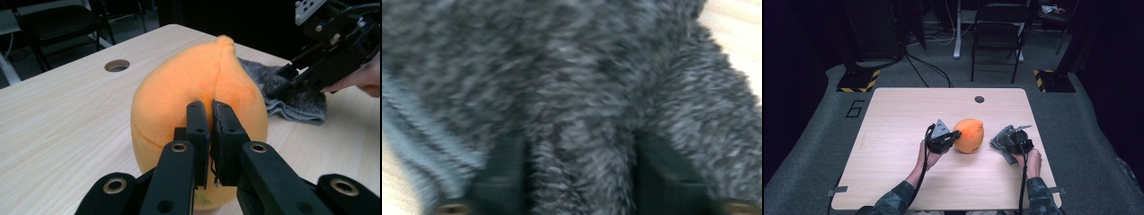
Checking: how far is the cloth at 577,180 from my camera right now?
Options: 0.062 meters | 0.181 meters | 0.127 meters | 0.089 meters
0.089 meters

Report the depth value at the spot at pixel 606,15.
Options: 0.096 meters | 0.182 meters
0.096 meters

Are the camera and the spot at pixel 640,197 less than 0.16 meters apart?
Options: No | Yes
Yes

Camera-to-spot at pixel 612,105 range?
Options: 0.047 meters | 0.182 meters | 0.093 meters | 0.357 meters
0.093 meters

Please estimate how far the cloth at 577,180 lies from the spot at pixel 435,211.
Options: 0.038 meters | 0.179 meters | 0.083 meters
0.038 meters

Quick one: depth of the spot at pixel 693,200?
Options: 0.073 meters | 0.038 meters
0.073 meters

